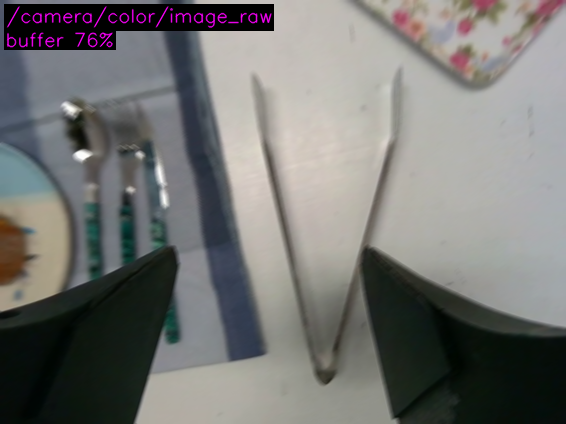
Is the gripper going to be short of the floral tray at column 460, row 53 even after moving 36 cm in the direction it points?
no

